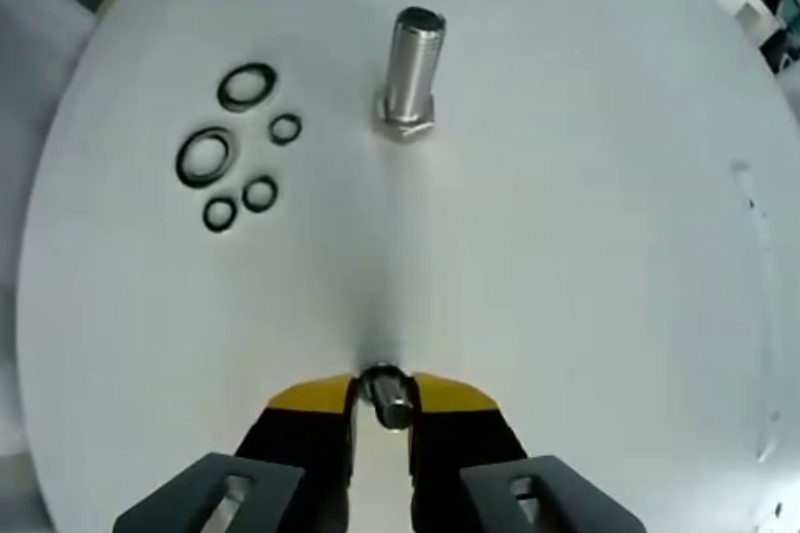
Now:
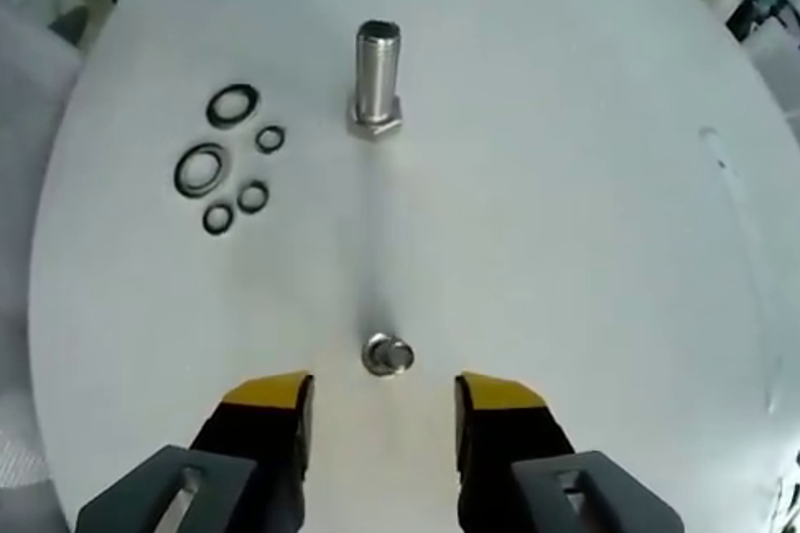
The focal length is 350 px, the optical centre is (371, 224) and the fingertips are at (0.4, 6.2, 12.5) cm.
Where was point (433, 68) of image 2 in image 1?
[471, 67]
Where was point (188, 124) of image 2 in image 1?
[196, 103]
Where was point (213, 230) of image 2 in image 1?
[213, 226]
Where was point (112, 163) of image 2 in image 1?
[114, 140]
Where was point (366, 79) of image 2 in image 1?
[399, 73]
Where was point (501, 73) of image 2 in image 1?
[541, 80]
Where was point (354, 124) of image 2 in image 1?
[380, 121]
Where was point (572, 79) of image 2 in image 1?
[612, 95]
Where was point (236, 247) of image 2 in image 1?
[237, 245]
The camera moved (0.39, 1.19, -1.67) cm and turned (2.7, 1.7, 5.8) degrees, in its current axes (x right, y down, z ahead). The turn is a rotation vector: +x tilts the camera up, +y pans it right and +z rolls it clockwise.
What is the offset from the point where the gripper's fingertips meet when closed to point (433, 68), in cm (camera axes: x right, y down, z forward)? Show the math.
In image 1: (471, 67)
Lens distortion: too large to triangulate
Depth by eye: about 21.3 cm
Right of the camera: about 4.1 cm
Down from the camera: about -10.4 cm
Offset = (right, down, depth) - fingertips = (4.1, -10.4, 21.3) - (0.4, 6.2, 12.5) = (3.7, -16.6, 8.8) cm
Between the fingers? no
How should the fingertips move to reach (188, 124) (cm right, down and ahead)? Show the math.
In image 1: (196, 103)
Lens distortion: significant, but it mostly cancels in the depth
Without the rotation = (196, 103) rotated by (-2.7, -1.7, -5.8) degrees = (175, 138)
Disparity in y = 138 - 124 = 14 px
Pixels from centre = 138 - 224 = -86 px
Depth = (focal length * move down - pixels from centre * move ahead) / disparity = (350 * 1.19 - (-86) * (-1.67)) / 14 = (416.5 - 143.62) / 14 = 272.88 / 14 = 19.5 cm
Right of the camera: about -11.7 cm
Down from the camera: about -6.4 cm
Offset = (right, down, depth) - fingertips = (-11.7, -6.4, 19.5) - (0.4, 6.2, 12.5) = (-12.1, -12.6, 7.0) cm
Between the fingers? no
